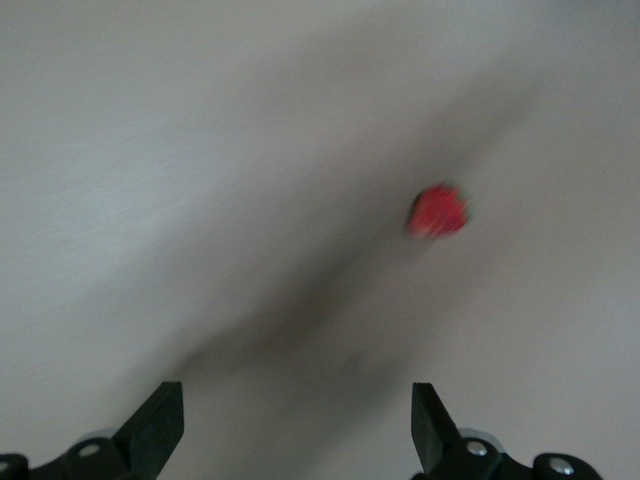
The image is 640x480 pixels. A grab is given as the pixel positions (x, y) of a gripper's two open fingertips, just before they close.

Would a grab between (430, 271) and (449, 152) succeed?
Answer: Yes

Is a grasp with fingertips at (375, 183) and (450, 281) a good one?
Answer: No

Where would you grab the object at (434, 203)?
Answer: [[435, 169], [440, 251]]

